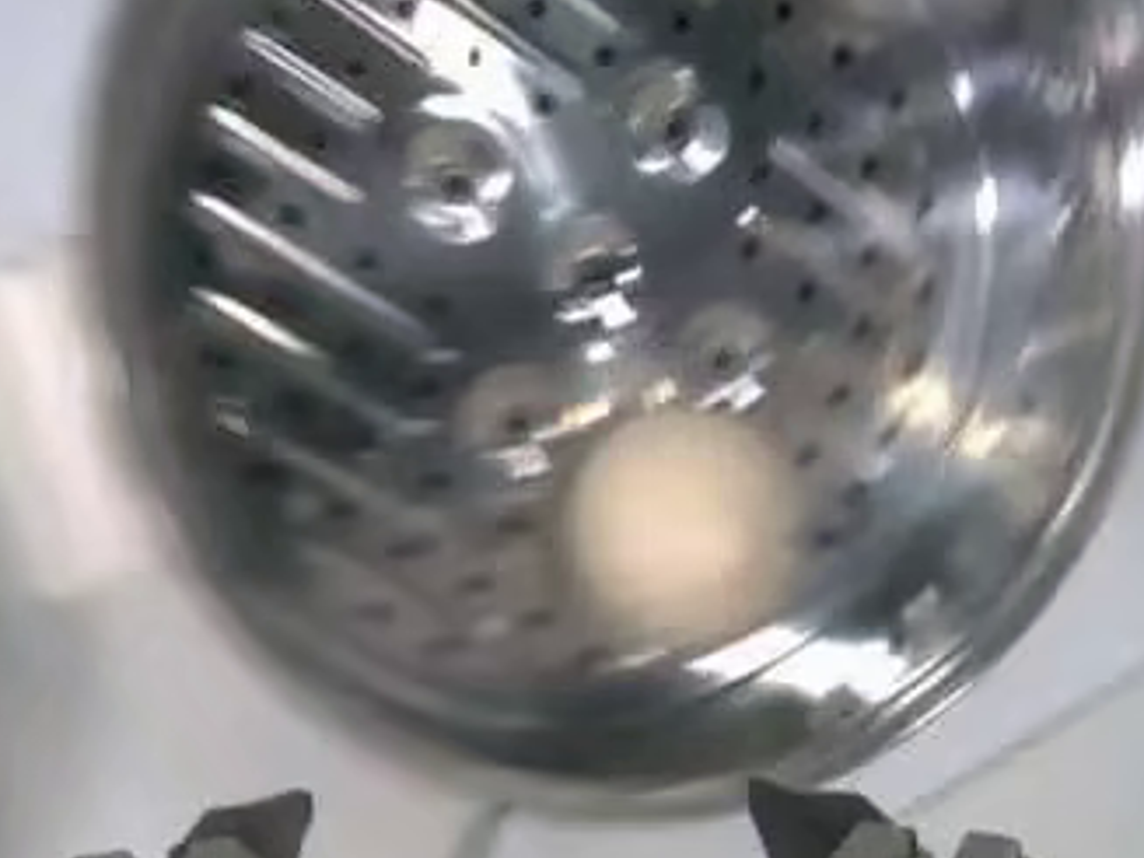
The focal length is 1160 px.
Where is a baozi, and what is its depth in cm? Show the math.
Location: (676, 506)
Edges: (631, 421), (737, 634)
Apparent size = √((737 − 631)² + (634 − 421)²) = 238 px
Real size ≈ 7.3 cm
Distance from the camera = focal length × real size / apparent size = 1160 × 7.3 / 238 = 35.6 cm
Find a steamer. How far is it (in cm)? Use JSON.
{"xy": [432, 460], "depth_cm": 35.8}
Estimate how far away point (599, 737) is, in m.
0.335
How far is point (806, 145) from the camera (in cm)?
37.4
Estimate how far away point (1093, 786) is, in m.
0.569
